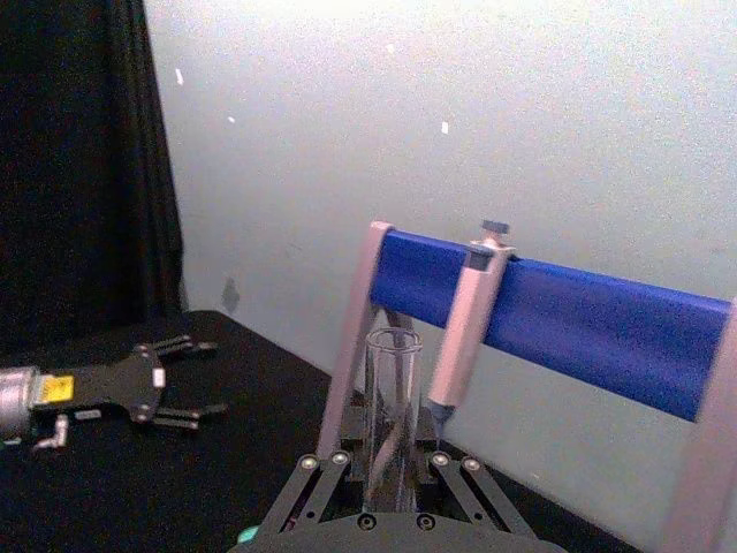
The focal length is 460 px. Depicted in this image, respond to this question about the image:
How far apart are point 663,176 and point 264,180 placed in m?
0.555

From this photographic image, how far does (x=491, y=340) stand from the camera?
333 millimetres

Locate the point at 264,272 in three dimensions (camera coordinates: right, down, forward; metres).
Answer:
(-0.176, -0.007, 0.788)

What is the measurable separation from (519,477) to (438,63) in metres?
0.447

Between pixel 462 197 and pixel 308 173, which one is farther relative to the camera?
pixel 308 173

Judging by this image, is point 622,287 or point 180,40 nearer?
point 622,287

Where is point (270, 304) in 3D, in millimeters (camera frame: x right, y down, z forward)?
(-168, 49, 795)

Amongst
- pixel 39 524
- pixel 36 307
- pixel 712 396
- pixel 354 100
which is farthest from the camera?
pixel 36 307

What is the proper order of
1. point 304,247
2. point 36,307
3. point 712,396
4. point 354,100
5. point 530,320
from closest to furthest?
point 712,396
point 530,320
point 354,100
point 304,247
point 36,307

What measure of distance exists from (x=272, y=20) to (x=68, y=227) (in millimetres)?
572

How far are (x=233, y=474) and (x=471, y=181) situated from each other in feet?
1.304

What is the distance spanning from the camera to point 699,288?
344 millimetres

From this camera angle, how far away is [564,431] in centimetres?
44.3

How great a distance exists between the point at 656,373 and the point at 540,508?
259mm

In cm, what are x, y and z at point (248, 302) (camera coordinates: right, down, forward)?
(-22.0, 4.8, 84.9)

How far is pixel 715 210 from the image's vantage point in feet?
1.078

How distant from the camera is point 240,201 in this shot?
0.794m

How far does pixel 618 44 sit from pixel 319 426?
19.75 inches

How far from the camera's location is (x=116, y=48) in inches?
34.28

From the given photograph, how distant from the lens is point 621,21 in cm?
34.6

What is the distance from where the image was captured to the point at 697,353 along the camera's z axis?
0.804 ft

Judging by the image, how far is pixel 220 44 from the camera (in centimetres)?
73.9
